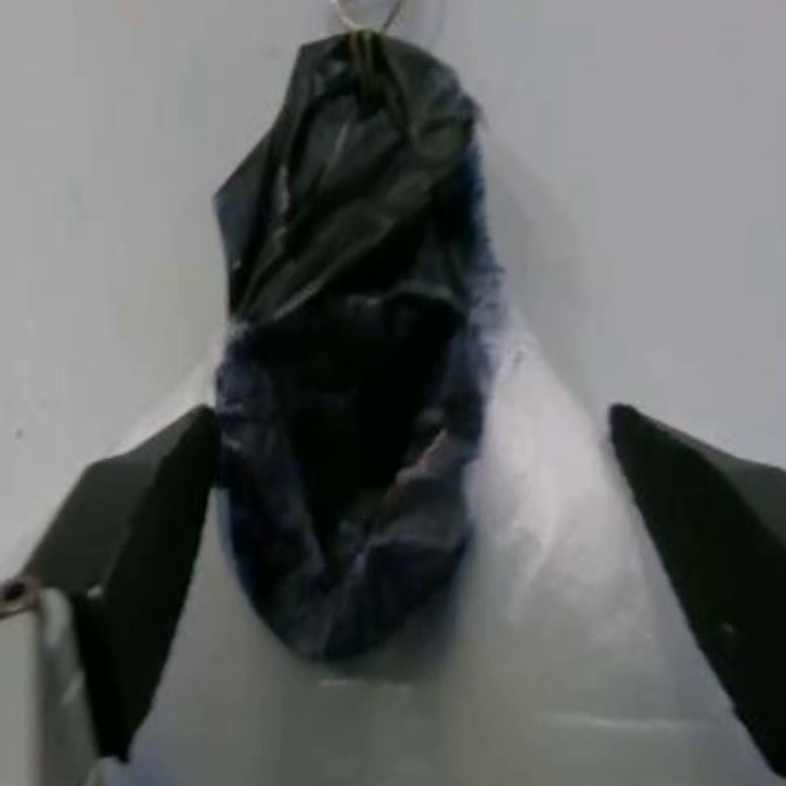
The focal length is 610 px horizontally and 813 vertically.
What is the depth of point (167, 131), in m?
0.196
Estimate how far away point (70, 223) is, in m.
0.205
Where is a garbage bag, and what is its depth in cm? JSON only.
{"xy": [363, 277], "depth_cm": 14.1}
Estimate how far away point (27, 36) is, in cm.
21.5
